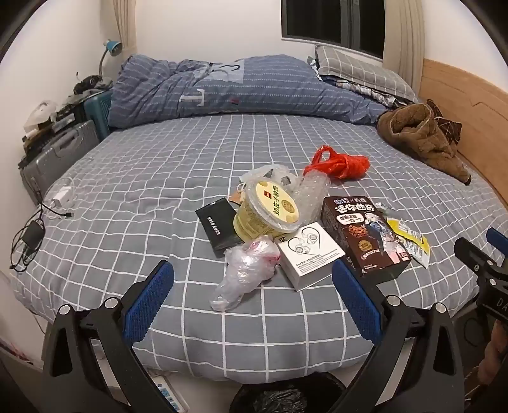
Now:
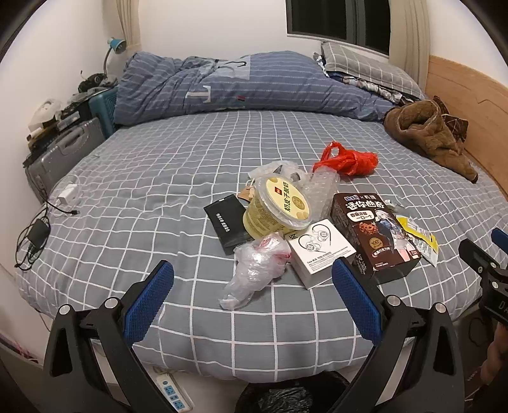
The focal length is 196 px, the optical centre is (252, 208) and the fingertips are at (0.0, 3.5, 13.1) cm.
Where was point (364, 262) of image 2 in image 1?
[353, 264]
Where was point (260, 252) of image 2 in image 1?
[249, 255]
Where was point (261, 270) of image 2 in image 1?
[250, 272]
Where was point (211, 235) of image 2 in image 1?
[202, 238]
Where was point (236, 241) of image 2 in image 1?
[227, 244]
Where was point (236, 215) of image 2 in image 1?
[226, 218]
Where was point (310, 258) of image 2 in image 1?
[299, 260]
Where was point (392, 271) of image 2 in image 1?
[382, 273]
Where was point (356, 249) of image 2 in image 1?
[345, 251]
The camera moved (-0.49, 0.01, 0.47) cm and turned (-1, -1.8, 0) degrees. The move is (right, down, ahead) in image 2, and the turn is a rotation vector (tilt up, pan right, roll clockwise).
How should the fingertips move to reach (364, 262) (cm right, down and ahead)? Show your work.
Same point in image 1: (353, 264)
Lens distortion: too large to triangulate
Estimated depth ≈ 20.5 cm
Right of the camera ≈ 13.7 cm
Down from the camera ≈ 6.6 cm
Offset = (right, down, depth) − fingertips = (13.7, 6.6, 20.5) − (0.0, 3.5, 13.1) = (13.7, 3.1, 7.4) cm
Between the fingers? no
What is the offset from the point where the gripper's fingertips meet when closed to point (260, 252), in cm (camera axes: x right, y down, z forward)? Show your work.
Same point in image 1: (249, 255)
Lens distortion: small
Corrected for the turn = (249, 255) rotated by (1, 1.8, 0) degrees = (255, 251)
Disparity in x = 255 − 260 = -5 px, too small to triangulate
Estimated depth ≈ 21.2 cm
Right of the camera = (x − centre x) × depth / focal length = (260 − 252) × 21.2 / 196 = 0.9 cm
Down from the camera = (y − centre y) × depth / focal length = (252 − 208) × 21.2 / 196 = 4.8 cm
Offset = (right, down, depth) − fingertips = (0.9, 4.8, 21.2) − (0.0, 3.5, 13.1) = (0.9, 1.3, 8.1) cm
Between the fingers? no
